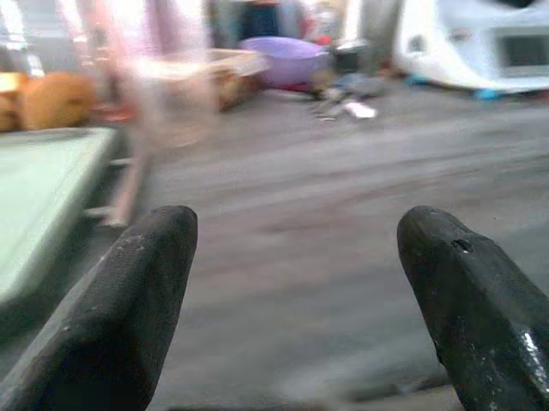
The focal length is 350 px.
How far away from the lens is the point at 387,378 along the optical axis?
0.540ft

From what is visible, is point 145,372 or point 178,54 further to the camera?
point 178,54

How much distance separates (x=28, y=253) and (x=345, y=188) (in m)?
0.234

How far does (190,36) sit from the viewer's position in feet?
1.184

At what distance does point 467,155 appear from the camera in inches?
14.33

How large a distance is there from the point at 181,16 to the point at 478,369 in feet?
1.244

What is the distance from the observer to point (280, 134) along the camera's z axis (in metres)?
0.426

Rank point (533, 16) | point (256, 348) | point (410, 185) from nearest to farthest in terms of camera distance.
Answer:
point (256, 348) → point (410, 185) → point (533, 16)

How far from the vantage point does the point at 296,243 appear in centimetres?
24.2

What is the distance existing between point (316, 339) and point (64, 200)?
0.675ft

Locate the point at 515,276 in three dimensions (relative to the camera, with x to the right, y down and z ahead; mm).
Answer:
(44, 13, 64)

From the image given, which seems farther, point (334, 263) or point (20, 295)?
point (334, 263)

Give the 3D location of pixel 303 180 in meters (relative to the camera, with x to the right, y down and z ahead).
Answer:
(0.024, -0.023, 0.321)

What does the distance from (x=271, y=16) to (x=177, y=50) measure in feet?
1.269

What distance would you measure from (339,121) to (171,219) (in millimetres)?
409

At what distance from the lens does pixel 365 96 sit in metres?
0.565

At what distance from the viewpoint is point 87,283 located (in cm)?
6.2

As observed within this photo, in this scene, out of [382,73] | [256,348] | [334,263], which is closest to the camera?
[256,348]

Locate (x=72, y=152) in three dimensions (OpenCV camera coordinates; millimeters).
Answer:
(-197, -50, 335)

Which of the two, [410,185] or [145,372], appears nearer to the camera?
[145,372]

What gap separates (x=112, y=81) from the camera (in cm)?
48.5

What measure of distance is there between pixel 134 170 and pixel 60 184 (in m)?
0.060

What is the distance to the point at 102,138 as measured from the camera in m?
0.369
